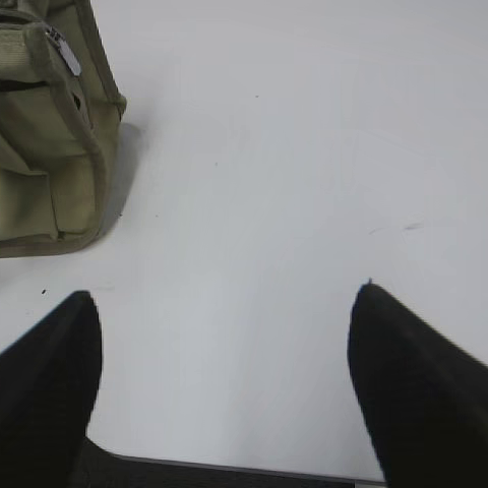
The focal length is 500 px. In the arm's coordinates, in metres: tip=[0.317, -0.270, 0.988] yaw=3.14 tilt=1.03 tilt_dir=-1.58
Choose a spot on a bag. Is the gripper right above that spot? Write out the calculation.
Bag: pixel (0, 133)
Where the gripper would land: (219, 477)
Error right in the picture ≈ -0.143 m
Error up in the picture ≈ 0.192 m
Picture right, in the arm's axes = (cos(yaw), sin(yaw)) = (cos(3.14), sin(3.14)) = (-1.000, 0.002)
Picture up, in the arm's axes = (-sin(yaw), cos(yaw)) = (-0.002, -1.000)
Move = error right × picture right + error up × picture up = -0.143 × (-1.000, 0.002) + 0.192 × (-0.002, -1.000) = (0.143, -0.192) m
Goal = tip + move = (0.317, -0.270) + (0.143, -0.192) = (0.460, -0.462) m
Length of the move = √(0.143² + (-0.192)²) = 0.239 m
Lined up (within 0.02 m)? 0.239 ≥ 0.02, so no
